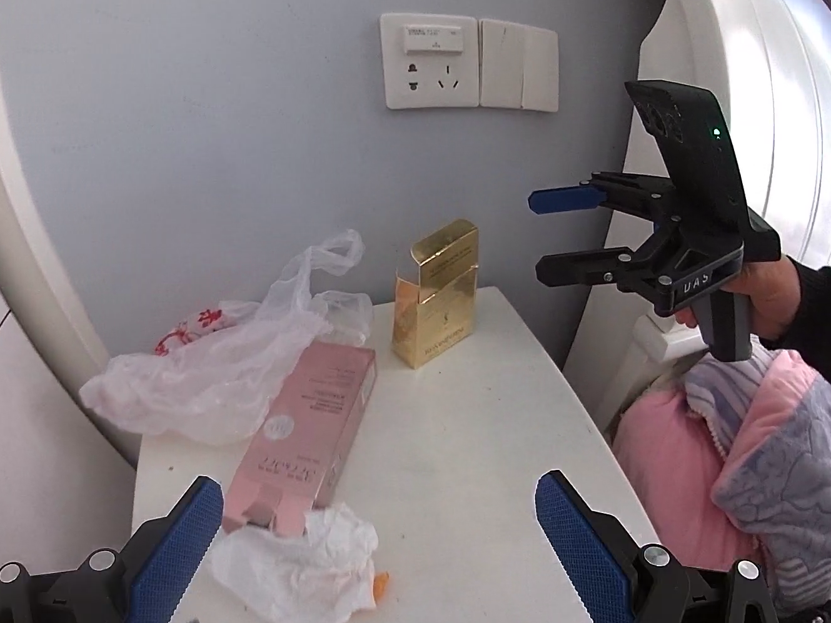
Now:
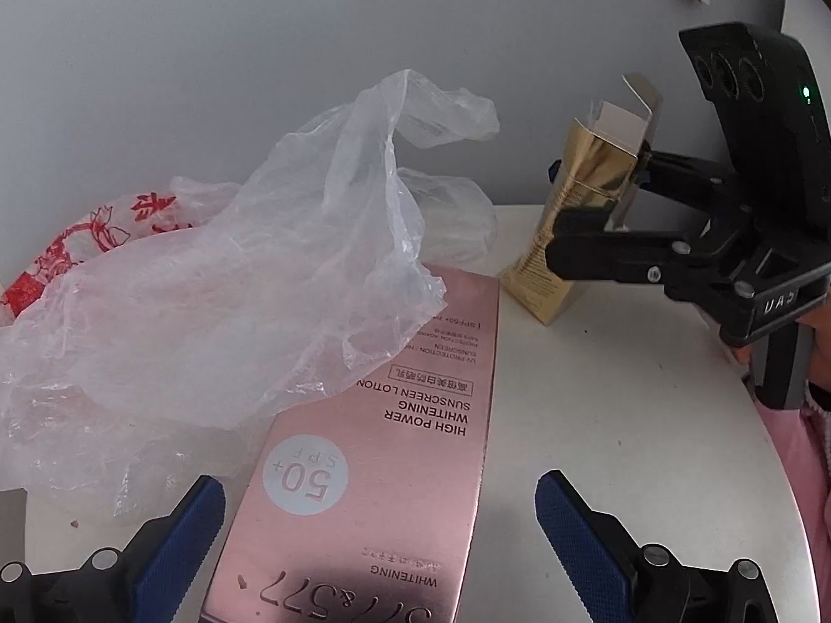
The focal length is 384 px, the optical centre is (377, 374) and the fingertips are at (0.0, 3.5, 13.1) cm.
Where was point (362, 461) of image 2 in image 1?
[300, 424]
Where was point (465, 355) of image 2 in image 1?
[349, 386]
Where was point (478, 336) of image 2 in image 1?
[353, 376]
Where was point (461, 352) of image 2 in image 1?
[347, 385]
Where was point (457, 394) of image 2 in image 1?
[339, 399]
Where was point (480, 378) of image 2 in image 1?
[351, 393]
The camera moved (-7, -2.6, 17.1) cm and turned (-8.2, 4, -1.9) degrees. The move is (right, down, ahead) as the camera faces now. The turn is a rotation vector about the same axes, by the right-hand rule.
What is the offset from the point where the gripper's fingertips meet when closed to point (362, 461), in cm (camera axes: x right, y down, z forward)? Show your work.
In image 1: (300, 424)
Lens distortion: small
Corrected for the turn = (300, 424) rotated by (8.2, -4, 1.9) degrees = (272, 366)
Shift in y = 366 − 461 = -95 px
Pixels from centre = 366 − 374 = -8 px
Depth = (focal length × move down − pixels from centre × move ahead) ÷ shift = (384 × (-2.6) − (-8) × 17.1) ÷ (-95) = (-998.4 − (-136.8)) ÷ (-95) = -861.6 ÷ (-95) = 9.1 cm
Right of the camera = (x − centre x) × depth ÷ focal length = (362 − 377) × 9.1 ÷ 384 = -0.4 cm
Down from the camera = (y − centre y) × depth ÷ focal length = (461 − 374) × 9.1 ÷ 384 = 2.1 cm
From the fingertips = (right, down, depth) − fingertips = (-0.4, 2.1, 9.1) − (0.0, 3.5, 13.1) = (-0.4, -1.4, -4.0) cm
If I closed now, would that point be between the fingertips? no
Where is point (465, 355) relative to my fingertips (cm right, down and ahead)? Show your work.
In image 1: (349, 386)
Lens distortion: small
Corrected for the turn = (349, 386) rotated by (8.2, -4, 1.9) degrees = (322, 329)
Shift in x = 322 − 465 = -143 px
Pixels from centre = 322 − 377 = -55 px
Depth = (focal length × move right − pixels from centre × move ahead) ÷ shift = (384 × (-7) − (-55) × 17.1) ÷ (-143) = (-2688 − (-940.5)) ÷ (-143) = -1747.5 ÷ (-143) = 12.2 cm
Right of the camera = (x − centre x) × depth ÷ focal length = (465 − 377) × 12.2 ÷ 384 = 2.8 cm
Down from the camera = (y − centre y) × depth ÷ focal length = (355 − 374) × 12.2 ÷ 384 = -0.6 cm
From the fingertips = (right, down, depth) − fingertips = (2.8, -0.6, 12.2) − (0.0, 3.5, 13.1) = (2.8, -4.1, -0.9) cm
If I closed now, would that point be between the fingertips? no
